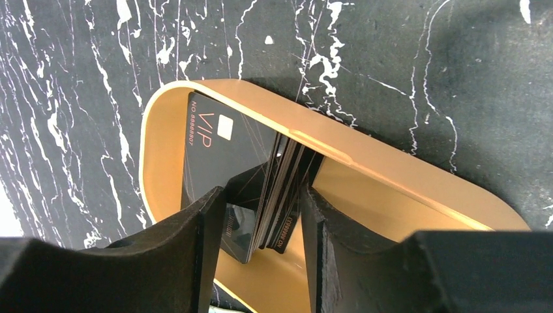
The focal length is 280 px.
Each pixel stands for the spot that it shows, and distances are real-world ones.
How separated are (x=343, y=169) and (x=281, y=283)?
0.076 metres

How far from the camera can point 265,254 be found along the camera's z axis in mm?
175

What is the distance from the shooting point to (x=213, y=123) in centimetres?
14.0

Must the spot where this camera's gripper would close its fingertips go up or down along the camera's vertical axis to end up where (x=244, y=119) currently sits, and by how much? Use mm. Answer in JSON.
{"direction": "up", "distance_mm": 36}

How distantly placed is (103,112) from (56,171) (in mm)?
153

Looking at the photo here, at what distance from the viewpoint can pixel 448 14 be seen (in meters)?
0.105

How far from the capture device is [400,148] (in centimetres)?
12.8

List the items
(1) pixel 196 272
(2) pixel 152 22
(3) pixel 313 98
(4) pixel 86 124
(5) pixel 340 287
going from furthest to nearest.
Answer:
(4) pixel 86 124
(2) pixel 152 22
(3) pixel 313 98
(1) pixel 196 272
(5) pixel 340 287

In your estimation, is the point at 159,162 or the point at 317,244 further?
the point at 159,162

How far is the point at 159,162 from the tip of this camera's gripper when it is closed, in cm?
6.3

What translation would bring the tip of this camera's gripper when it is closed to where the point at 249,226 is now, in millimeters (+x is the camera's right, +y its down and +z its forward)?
(-7, 18, 0)

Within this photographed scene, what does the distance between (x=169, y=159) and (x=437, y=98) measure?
0.457 ft

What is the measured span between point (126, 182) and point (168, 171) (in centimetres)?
11.9

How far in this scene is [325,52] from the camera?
0.437 ft

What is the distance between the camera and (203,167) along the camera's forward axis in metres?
0.154

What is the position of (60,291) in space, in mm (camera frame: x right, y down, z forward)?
(-31, 19, 40)

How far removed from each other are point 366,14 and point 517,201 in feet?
0.320

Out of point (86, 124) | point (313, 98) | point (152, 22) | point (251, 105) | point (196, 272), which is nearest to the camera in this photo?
point (196, 272)

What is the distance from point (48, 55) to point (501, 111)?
13.80 inches

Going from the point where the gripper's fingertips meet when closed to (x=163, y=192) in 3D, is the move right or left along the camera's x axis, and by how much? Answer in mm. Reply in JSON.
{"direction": "left", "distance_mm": 61}

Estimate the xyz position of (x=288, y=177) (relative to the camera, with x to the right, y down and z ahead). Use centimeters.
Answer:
(0.6, 0.9, 14.2)

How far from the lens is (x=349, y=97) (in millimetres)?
133

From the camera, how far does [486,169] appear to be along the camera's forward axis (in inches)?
4.46

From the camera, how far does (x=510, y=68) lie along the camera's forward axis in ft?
0.331

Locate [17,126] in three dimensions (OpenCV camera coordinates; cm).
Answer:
(-33.1, -4.2, 35.7)

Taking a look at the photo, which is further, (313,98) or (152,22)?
(152,22)

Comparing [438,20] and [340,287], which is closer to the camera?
[340,287]
